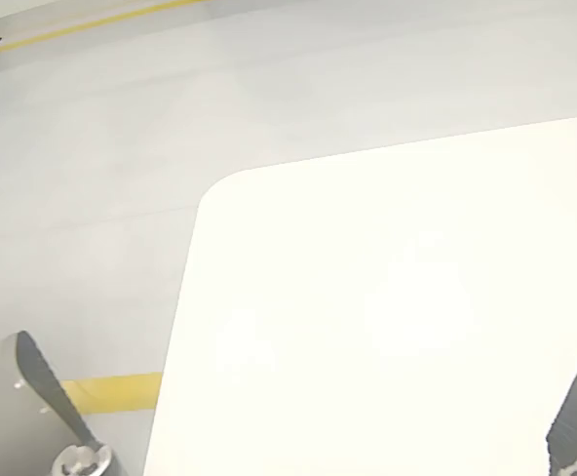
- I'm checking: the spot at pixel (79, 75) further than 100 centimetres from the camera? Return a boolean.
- true
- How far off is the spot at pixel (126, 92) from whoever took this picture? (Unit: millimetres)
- approximately 2459 millimetres
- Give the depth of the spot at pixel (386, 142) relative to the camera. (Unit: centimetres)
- approximately 170.8 centimetres
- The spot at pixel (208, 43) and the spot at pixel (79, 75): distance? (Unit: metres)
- approximately 0.716 metres
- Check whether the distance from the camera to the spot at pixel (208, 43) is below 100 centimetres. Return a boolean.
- false
